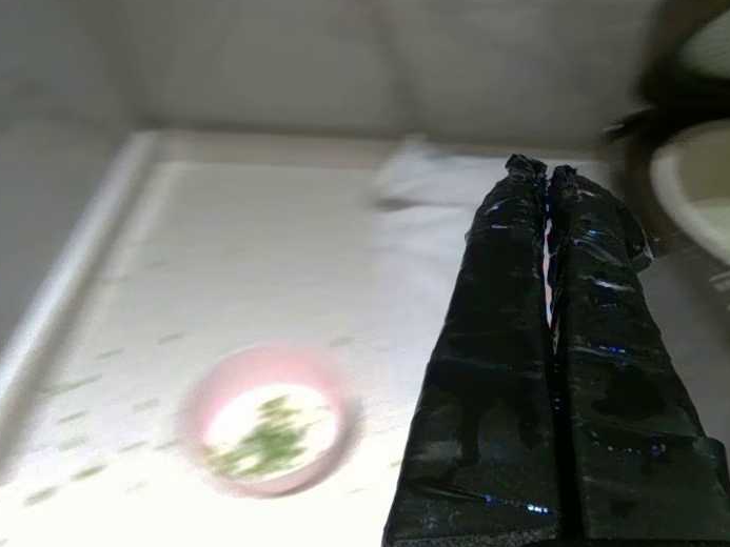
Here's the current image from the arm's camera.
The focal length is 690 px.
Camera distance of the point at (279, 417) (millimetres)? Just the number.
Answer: 566
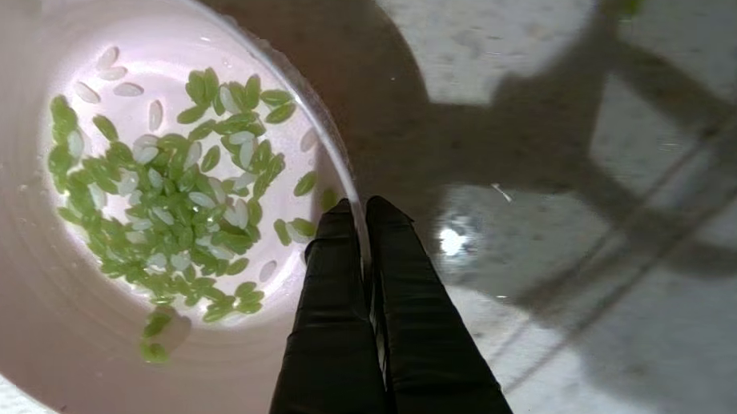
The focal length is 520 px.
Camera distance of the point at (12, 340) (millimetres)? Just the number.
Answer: 141
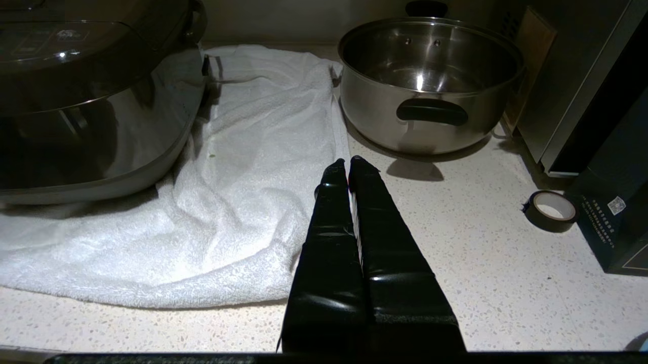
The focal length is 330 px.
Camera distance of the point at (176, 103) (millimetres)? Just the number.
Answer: 395
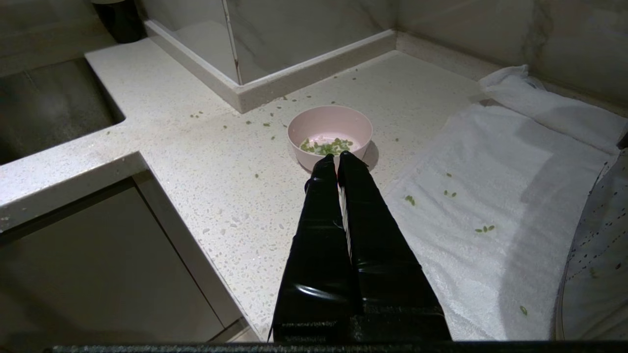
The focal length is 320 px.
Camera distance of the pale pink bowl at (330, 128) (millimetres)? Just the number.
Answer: 497
